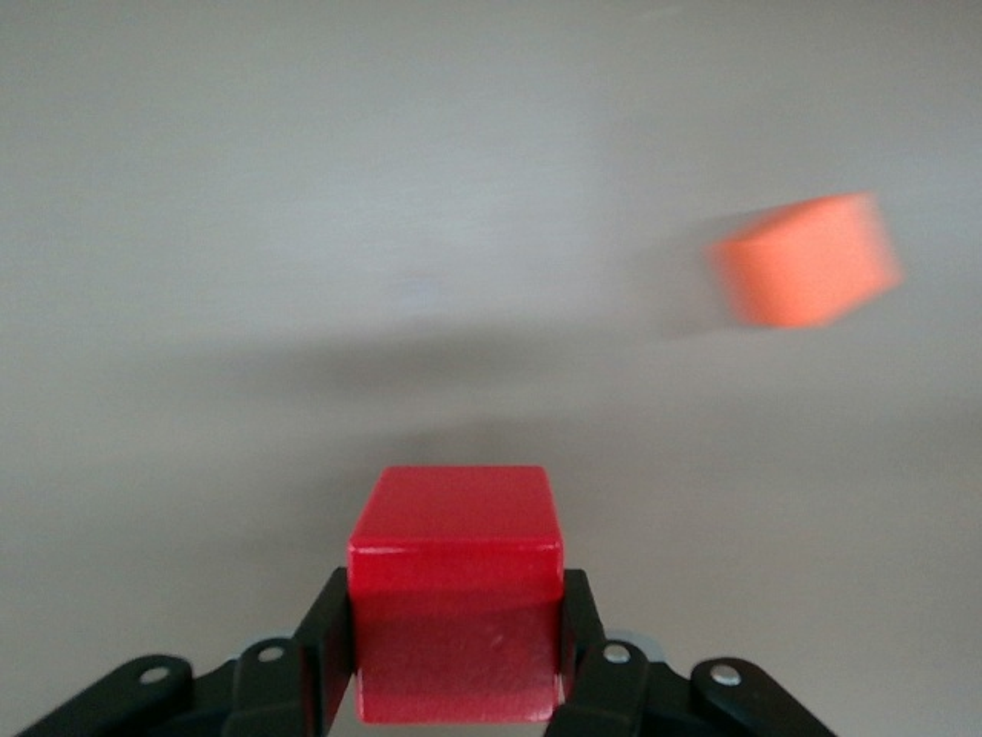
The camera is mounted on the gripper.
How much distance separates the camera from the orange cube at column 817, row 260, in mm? It's 282 mm away.
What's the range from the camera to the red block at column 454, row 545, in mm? About 136 mm.
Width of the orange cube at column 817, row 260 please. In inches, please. My estimate is 2.5 in.
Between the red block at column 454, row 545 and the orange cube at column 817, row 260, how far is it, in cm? They're about 23.8 cm apart.
